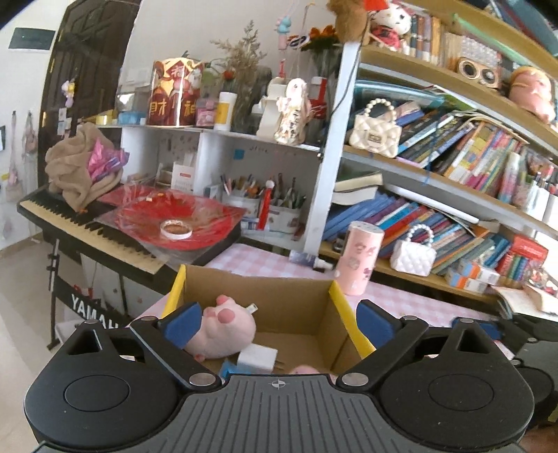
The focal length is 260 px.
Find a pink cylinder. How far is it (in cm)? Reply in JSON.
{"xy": [363, 244], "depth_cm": 55.7}
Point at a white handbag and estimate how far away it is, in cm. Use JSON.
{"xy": [378, 136], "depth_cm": 57.9}
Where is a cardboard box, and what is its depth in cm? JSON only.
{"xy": [305, 318], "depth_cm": 42.6}
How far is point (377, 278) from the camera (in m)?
0.723
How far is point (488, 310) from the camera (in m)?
0.624
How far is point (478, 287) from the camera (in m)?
0.633
